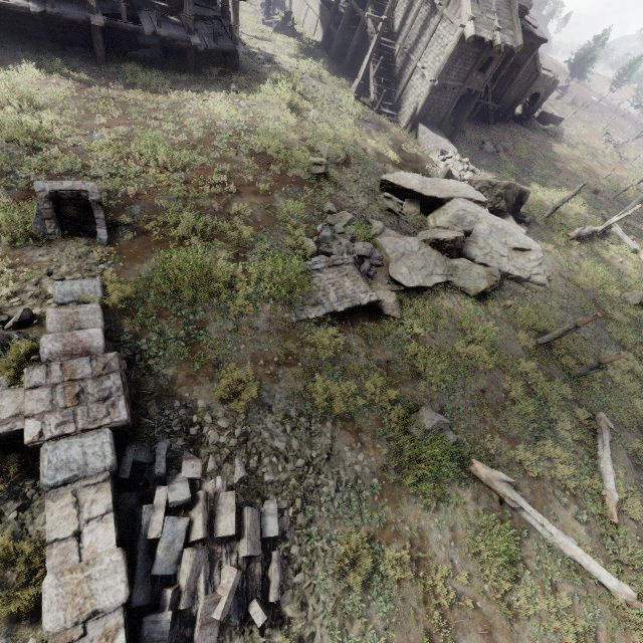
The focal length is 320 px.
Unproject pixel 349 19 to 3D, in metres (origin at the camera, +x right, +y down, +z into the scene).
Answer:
(2.16, -23.65, 25.19)

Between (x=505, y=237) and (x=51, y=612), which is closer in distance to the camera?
(x=51, y=612)

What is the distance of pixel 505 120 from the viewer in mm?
37375

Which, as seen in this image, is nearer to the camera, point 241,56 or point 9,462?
point 9,462

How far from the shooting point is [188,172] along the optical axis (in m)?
11.5

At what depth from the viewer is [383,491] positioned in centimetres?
761

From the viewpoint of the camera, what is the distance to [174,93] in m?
15.5

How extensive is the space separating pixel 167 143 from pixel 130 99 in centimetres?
405

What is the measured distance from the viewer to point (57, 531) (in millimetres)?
4336

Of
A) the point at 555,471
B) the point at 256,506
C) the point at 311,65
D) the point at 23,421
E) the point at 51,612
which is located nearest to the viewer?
the point at 51,612

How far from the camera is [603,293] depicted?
1888cm

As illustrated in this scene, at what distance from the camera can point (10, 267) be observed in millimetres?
7371

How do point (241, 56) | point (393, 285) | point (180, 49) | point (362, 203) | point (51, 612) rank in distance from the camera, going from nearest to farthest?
point (51, 612) < point (393, 285) < point (362, 203) < point (180, 49) < point (241, 56)

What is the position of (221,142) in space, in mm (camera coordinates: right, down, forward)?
(-4047, -7260, 13016)

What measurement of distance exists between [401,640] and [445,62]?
91.5 feet

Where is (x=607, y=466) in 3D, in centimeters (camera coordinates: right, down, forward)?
(864, 439, 972)

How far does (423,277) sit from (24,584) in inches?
505

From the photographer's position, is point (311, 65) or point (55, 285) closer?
point (55, 285)

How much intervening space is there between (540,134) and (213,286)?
157 ft

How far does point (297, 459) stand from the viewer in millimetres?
7145

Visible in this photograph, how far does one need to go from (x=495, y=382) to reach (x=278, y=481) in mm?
7903

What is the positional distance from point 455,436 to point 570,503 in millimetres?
3559

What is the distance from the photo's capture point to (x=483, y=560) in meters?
7.27
